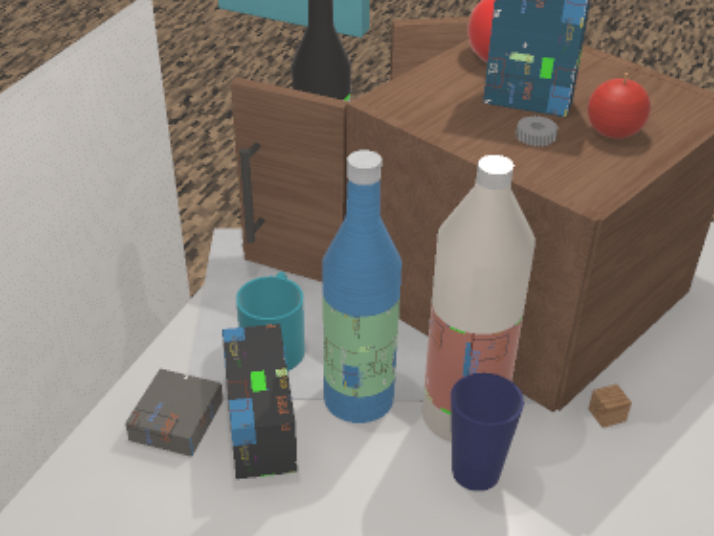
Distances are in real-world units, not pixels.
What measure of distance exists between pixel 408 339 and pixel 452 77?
0.297 meters

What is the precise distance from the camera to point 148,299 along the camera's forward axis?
1741 mm

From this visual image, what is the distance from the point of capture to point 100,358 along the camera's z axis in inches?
64.69

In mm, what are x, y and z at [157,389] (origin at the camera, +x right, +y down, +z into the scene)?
(-210, 128, 1026)

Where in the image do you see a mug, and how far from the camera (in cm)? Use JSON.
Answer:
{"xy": [274, 303], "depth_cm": 111.3}

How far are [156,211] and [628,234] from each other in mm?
950

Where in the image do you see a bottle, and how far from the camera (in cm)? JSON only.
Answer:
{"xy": [360, 303], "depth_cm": 92.6}

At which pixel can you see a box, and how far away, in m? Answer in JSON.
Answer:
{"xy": [175, 412], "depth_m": 1.001}

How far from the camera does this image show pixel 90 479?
0.966 metres

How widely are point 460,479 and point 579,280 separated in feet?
0.741

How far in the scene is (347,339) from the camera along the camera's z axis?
95.8 centimetres

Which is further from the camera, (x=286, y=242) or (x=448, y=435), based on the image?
(x=286, y=242)

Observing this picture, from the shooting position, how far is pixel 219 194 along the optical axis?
244.6 centimetres

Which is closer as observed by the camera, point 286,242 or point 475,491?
point 475,491

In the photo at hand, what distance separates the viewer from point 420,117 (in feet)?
3.382

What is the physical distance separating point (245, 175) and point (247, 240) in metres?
0.092

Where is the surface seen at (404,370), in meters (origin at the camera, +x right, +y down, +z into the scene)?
(0.053, 0.114, 1.093)

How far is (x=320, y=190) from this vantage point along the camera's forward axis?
1124mm

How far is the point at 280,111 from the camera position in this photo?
1.083 meters
